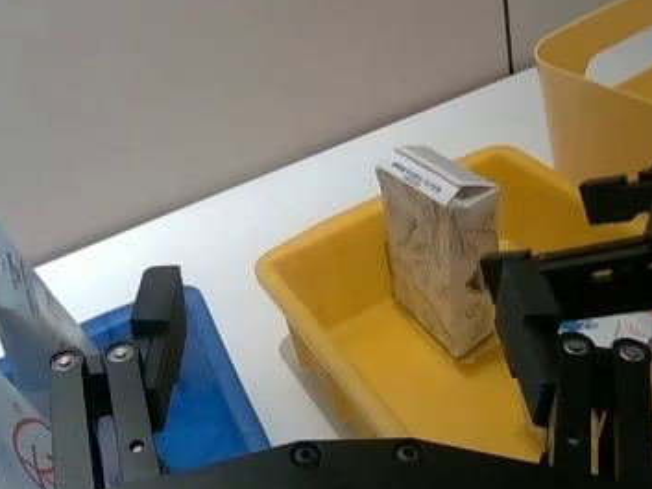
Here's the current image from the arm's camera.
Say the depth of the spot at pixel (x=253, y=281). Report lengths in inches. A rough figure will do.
21
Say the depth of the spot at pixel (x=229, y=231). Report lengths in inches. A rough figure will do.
23
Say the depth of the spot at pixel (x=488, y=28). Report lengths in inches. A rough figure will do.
27
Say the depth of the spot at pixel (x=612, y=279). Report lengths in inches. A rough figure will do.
8
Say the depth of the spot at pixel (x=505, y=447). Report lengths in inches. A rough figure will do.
15
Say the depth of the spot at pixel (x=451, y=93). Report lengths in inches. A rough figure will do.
28
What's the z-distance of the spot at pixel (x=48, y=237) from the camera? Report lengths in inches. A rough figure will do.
23
